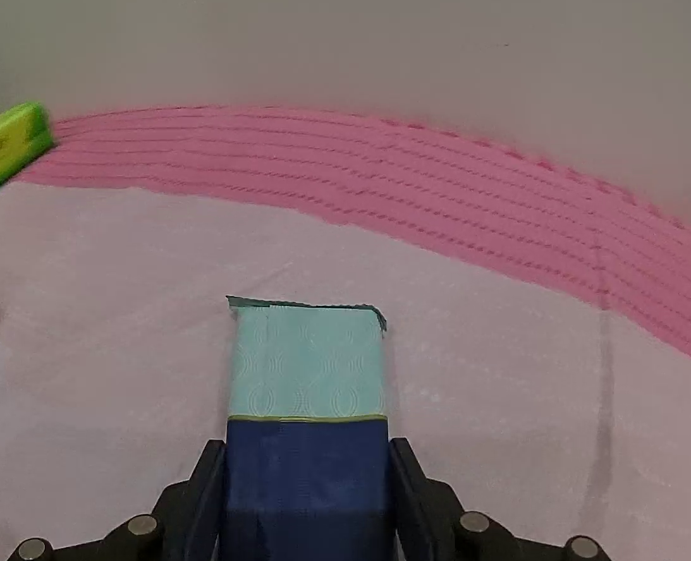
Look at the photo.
Operator: The tablecloth at (x=498, y=364) or the teal-and-navy snack pack at (x=307, y=458): which one is farther away from the camera? Answer in JSON.
Robot: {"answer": "tablecloth"}
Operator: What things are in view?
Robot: Teal-and-navy packet, pink-edged cloth, bright green object, gripper
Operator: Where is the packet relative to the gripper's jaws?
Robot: The packet is between the gripper's two black jaws.
Operator: How far back from the lens is the surface at (x=76, y=495), in metres? Answer in JSON.
Robot: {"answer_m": 0.100}
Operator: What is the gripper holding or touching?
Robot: A teal-and-navy packet
